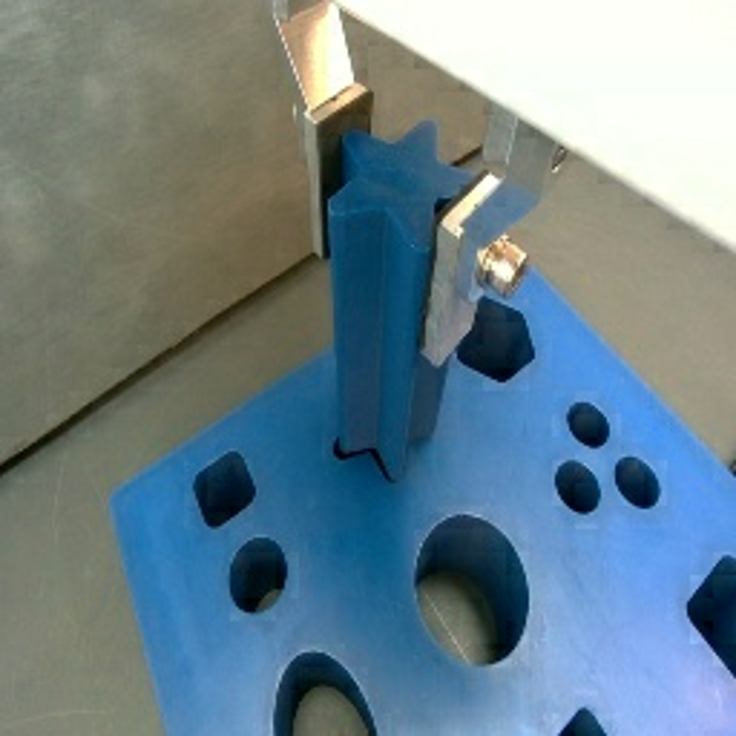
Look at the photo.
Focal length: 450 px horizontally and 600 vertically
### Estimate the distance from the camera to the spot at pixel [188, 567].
17.5 cm

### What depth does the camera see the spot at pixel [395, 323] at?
13.7 cm

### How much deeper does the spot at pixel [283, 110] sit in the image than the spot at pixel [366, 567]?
12.7 cm

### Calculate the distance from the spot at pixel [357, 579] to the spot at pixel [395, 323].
8.1 cm

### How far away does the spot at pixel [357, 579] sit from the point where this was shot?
17.3 cm

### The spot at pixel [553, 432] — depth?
20.3 cm

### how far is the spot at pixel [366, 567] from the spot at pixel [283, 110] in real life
23.5 cm

